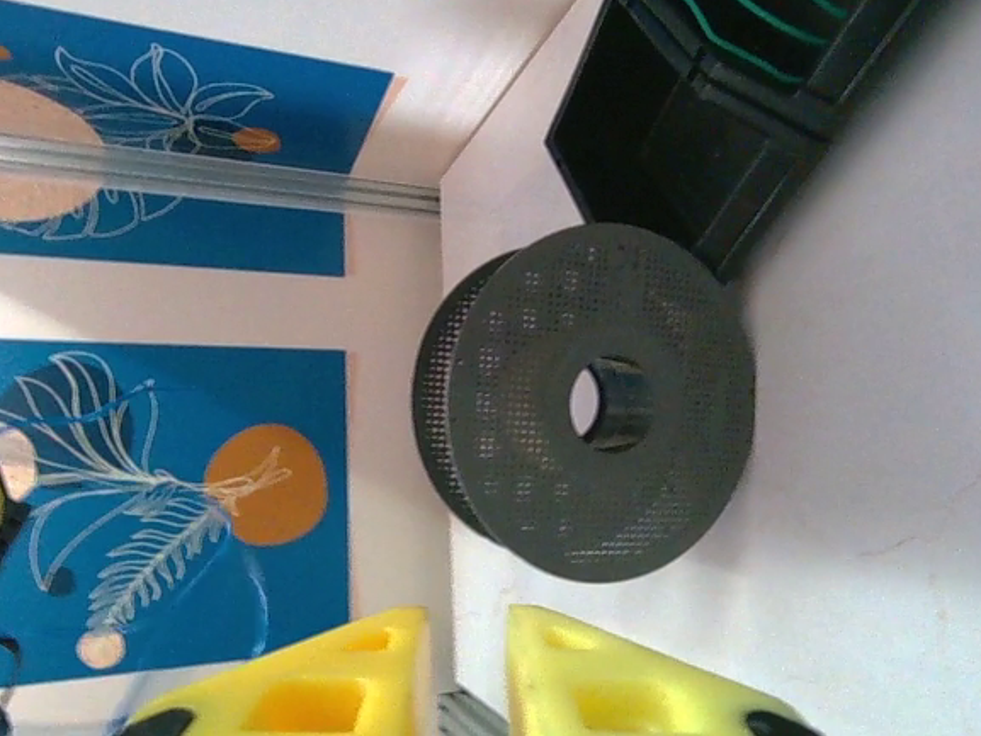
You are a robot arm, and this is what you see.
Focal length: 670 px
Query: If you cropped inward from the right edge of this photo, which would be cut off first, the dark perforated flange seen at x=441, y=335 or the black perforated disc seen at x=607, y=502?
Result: the black perforated disc
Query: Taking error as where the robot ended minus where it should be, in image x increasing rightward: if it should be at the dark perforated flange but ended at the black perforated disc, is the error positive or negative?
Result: positive
